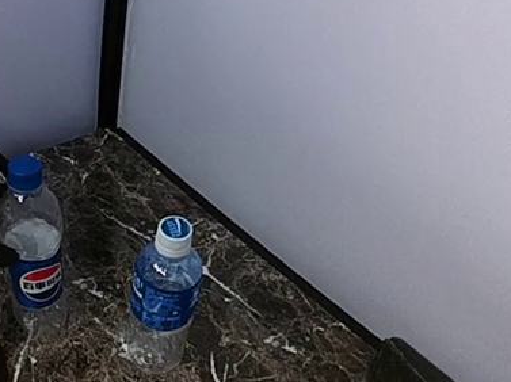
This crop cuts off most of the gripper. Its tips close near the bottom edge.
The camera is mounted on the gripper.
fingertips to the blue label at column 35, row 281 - 37 cm
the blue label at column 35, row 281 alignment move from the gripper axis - Left 15 cm, then down 22 cm
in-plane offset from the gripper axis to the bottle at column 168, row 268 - Left 2 cm, then down 18 cm
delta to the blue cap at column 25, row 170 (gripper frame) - Left 14 cm, then down 10 cm, then forward 26 cm
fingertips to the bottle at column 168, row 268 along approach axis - 24 cm
